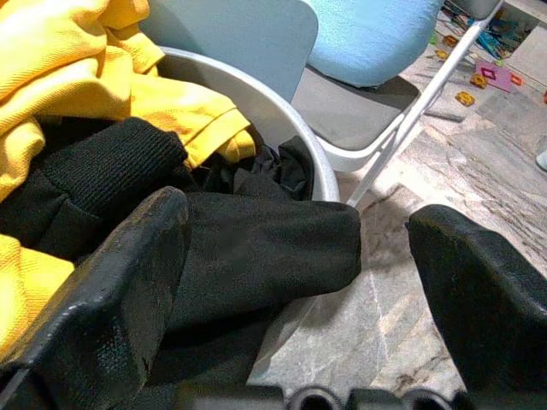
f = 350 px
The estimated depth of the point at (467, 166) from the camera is 130.6 cm.
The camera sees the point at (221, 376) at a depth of 16.0 cm.
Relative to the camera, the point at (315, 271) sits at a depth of 17.1 cm.
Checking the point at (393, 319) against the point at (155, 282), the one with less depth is the point at (155, 282).
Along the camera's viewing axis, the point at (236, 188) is 30.6 cm out.
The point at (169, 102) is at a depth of 28.4 cm.
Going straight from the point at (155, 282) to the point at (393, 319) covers 92.8 cm.
